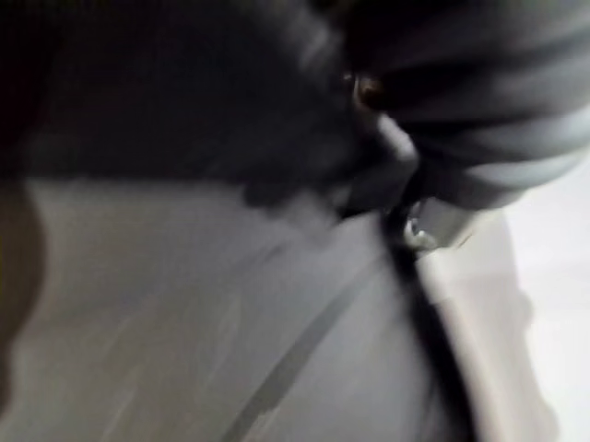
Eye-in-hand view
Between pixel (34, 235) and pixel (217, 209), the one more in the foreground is pixel (34, 235).
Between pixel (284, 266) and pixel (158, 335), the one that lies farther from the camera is pixel (284, 266).
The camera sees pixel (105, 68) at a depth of 66 mm.
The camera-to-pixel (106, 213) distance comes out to 66 mm.
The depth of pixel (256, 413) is 78 mm.
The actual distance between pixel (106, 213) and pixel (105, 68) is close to 34 mm.
